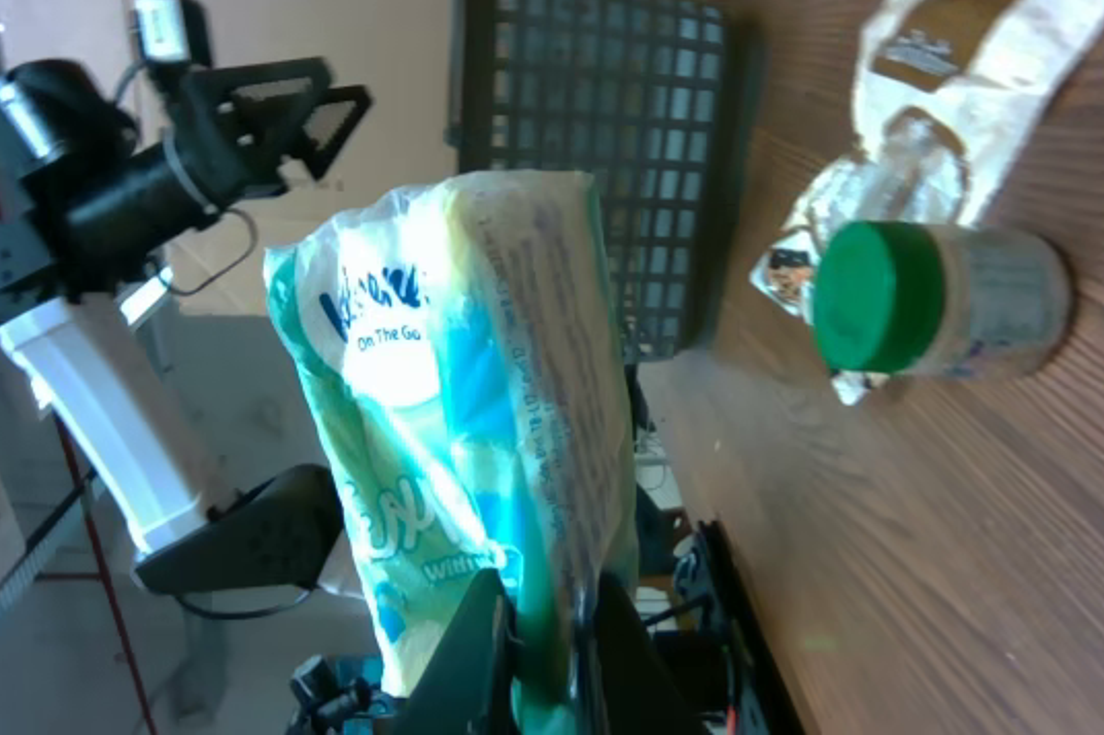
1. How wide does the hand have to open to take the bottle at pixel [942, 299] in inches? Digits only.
2.4
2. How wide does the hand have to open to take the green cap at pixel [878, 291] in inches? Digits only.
2.3
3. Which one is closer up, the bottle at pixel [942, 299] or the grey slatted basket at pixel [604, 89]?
bottle
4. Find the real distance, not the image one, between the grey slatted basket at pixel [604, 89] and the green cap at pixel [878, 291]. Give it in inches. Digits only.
15.3
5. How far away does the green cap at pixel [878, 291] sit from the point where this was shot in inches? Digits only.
10.6
